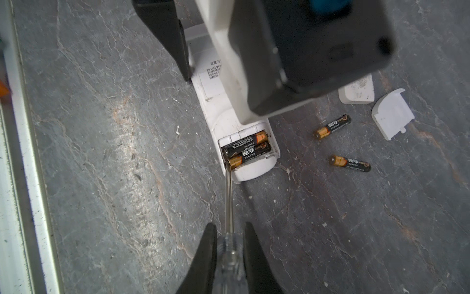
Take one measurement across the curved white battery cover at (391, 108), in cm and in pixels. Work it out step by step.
Physical size ≈ 4.9 cm
Opposite edges: (384, 95), (404, 132)
Apparent size = sqrt((404 - 384)^2 + (132 - 95)^2) = 42 px
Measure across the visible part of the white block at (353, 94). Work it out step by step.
Physical size ≈ 4.0 cm
Opposite edges: (340, 100), (373, 87)
Apparent size = sqrt((373 - 340)^2 + (100 - 87)^2) = 35 px
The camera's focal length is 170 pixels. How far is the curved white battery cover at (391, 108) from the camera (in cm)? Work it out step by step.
Distance = focal length * physical size / apparent size = 170 * 4.9 / 42 = 19.8 cm
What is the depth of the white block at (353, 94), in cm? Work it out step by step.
Distance = focal length * physical size / apparent size = 170 * 4.0 / 35 = 19.4 cm
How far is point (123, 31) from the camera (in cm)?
16.4
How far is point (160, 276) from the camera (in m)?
0.144
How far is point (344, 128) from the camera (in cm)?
18.8
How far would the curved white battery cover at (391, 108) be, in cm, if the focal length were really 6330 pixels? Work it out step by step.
Distance = focal length * physical size / apparent size = 6330 * 4.9 / 42 = 738.5 cm
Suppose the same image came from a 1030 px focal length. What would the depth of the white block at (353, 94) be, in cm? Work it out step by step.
Distance = focal length * physical size / apparent size = 1030 * 4.0 / 35 = 117.7 cm
